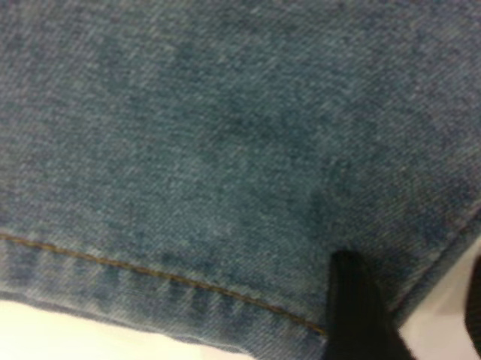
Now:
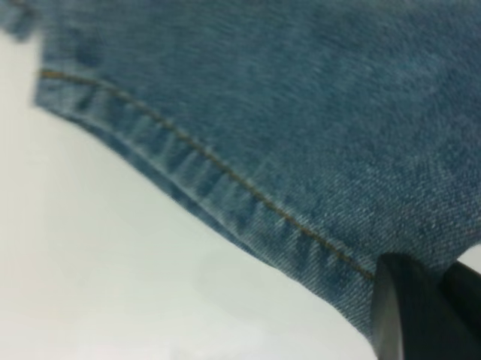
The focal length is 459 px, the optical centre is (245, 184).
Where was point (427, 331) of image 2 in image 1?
on the gripper
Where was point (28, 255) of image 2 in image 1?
out of view
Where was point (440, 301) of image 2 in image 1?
on the gripper
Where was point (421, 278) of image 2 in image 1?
on the gripper
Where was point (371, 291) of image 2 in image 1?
on the gripper
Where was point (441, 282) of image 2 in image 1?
on the gripper
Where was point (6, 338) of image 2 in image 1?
out of view
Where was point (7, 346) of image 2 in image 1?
out of view
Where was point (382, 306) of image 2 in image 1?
on the gripper
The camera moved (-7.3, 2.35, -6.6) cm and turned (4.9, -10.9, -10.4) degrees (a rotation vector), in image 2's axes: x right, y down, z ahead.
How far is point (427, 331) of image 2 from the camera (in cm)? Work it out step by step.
Match in image 1: it moves with the camera, so can't triangulate
Depth ≈ 8.8 cm
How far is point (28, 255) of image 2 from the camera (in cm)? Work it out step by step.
Match in image 1: out of view, so can't triangulate
Depth ≈ 24.9 cm
